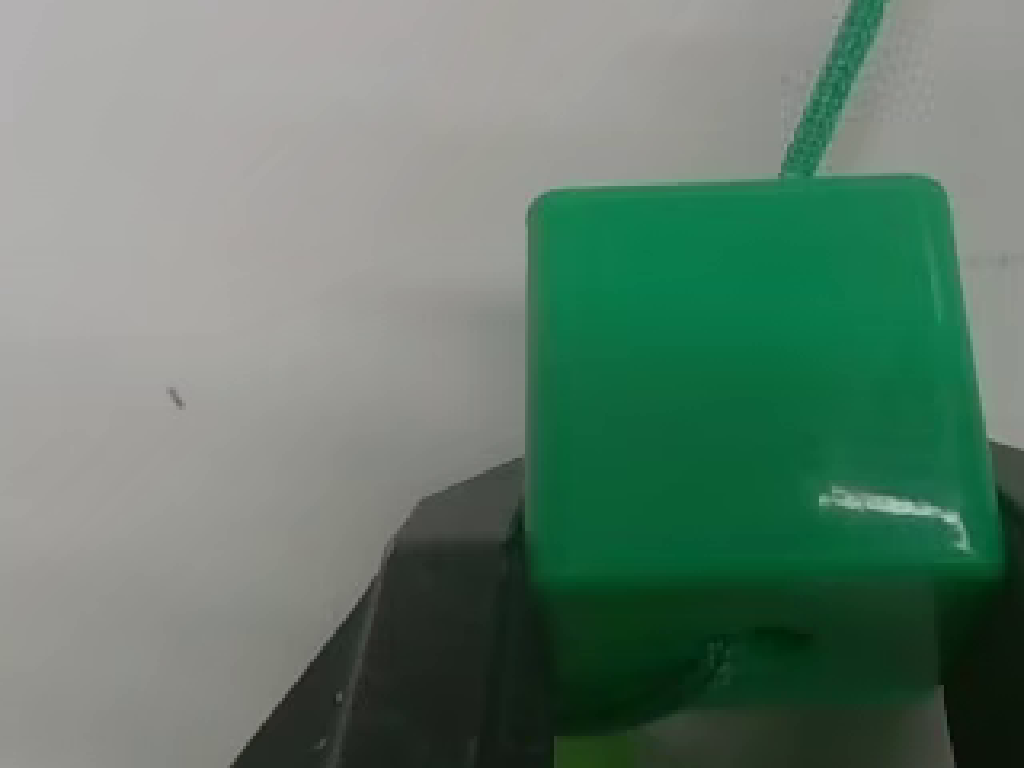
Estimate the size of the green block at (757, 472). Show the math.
True span ≈ 3.8 cm
Edges: (729, 187), (780, 702)
Span in the image = sqrt((780 - 729)^2 + (702 - 187)^2) = 518 px
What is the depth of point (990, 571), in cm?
7.4
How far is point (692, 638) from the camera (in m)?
0.082
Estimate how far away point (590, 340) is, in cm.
8.0
